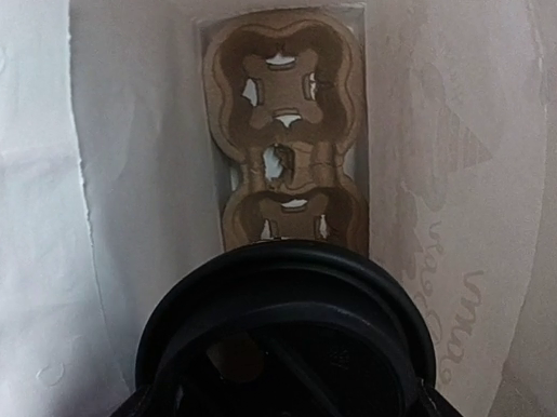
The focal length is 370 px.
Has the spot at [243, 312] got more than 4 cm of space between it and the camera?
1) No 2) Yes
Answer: 2
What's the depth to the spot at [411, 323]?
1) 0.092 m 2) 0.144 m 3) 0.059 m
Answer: 1
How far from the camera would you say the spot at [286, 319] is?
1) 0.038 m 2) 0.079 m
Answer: 2
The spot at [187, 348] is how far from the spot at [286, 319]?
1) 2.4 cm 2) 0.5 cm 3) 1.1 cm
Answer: 1
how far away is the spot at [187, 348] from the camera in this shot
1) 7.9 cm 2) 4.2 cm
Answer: 1
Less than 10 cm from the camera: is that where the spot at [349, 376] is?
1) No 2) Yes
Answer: 2
